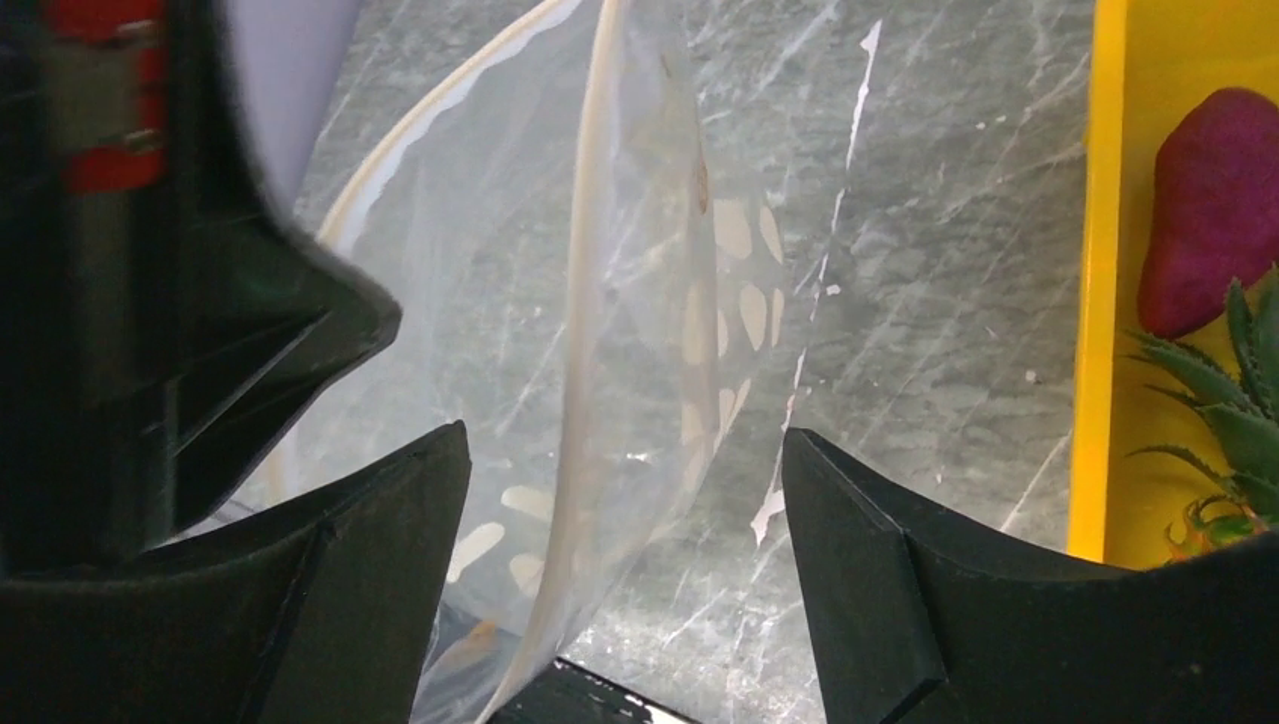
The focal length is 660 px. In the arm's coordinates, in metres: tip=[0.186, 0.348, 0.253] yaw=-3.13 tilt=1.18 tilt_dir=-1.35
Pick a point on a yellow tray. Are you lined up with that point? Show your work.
Yellow tray: at (1178, 49)
Where the gripper would land if lowered vertically: (841, 496)
Offset right in the picture: about 0.181 m
Offset up in the picture: about 0.208 m
Picture right, in the arm's axes = (cos(yaw), sin(yaw)) = (cos(-3.13), sin(-3.13)) = (-1.000, -0.012)
Picture up, in the arm's axes = (-sin(yaw), cos(yaw)) = (0.012, -1.000)
Move = offset right * picture right + offset up * picture up = 0.181 * (-1.000, -0.012) + 0.208 * (0.012, -1.000) = (-0.179, -0.210) m
New position = tip + move = (0.186, 0.348) + (-0.179, -0.210) = (0.007, 0.138) m
Length of the move = sqrt((-0.179)^2 + (-0.210)^2) = 0.276 m
Lined up (within 0.02 m)? 0.276 >= 0.02, so no
